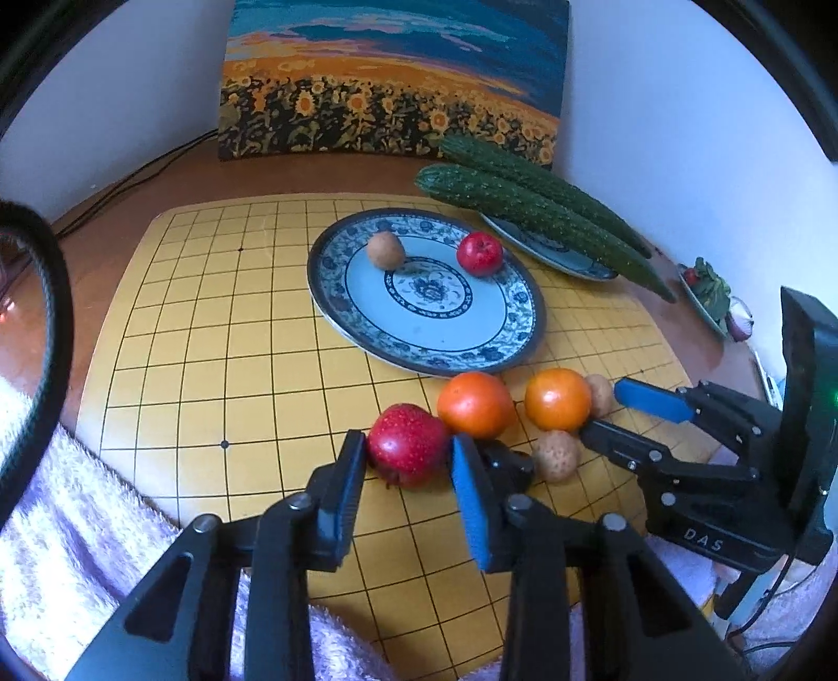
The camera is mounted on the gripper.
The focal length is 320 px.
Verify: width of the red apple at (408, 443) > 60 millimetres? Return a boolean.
false
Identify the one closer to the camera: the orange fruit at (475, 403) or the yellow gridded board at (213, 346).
The orange fruit is closer.
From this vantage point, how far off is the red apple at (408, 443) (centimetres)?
10.7 centimetres or so.
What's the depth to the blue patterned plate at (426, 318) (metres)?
Somewhere near 0.179 metres.
